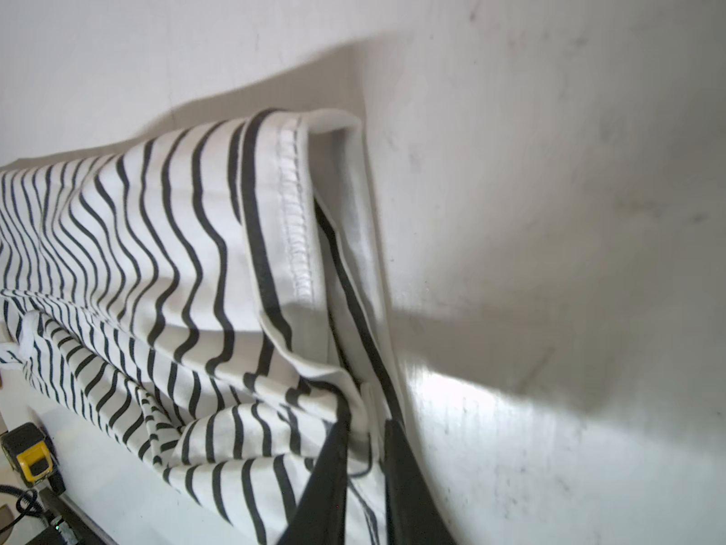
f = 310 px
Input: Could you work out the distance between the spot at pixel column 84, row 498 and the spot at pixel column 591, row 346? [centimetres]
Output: approximately 61.2 cm
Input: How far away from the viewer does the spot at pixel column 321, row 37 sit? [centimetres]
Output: approximately 9.2 cm
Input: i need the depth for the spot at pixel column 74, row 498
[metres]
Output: approximately 0.440 m
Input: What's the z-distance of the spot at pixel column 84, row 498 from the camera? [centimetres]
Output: approximately 41.3 cm
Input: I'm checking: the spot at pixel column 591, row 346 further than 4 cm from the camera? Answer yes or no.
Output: yes
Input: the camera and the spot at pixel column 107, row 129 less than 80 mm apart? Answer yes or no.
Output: no
